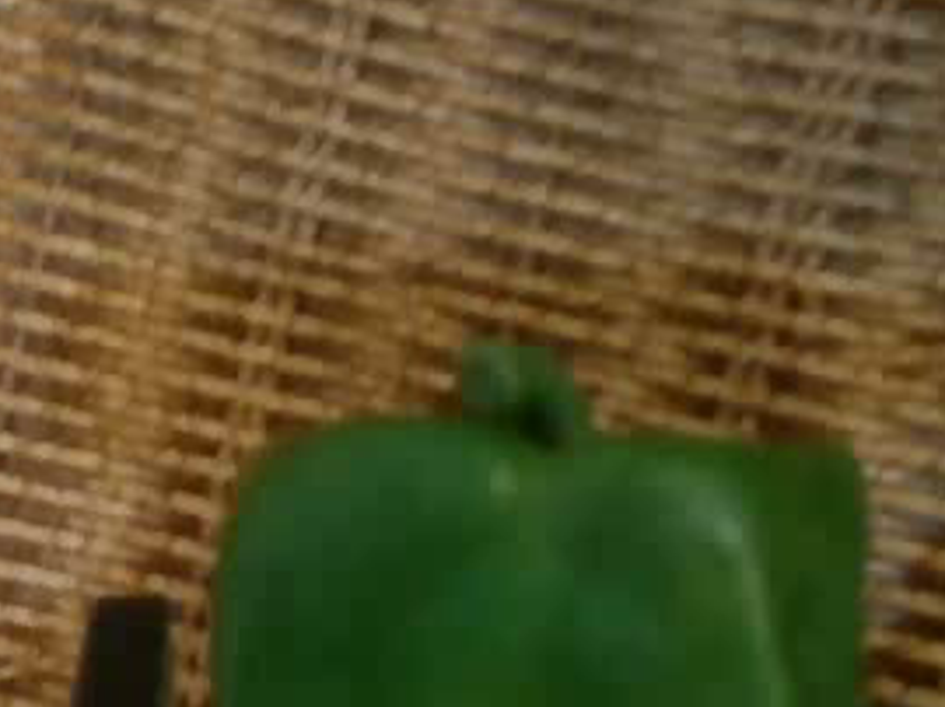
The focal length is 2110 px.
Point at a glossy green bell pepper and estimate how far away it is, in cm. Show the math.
Pixel: (537, 659)
Opposite edges: (215, 682), (862, 666)
Span in the image = sqrt((862 - 215)^2 + (682 - 666)^2) = 647 px
Physical span: about 6.5 cm
Distance = focal length * physical span / span in the image = 2110 * 6.5 / 647 = 21.2 cm
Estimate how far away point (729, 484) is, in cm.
20.0
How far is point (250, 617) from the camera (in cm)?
21.5
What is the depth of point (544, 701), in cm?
20.3
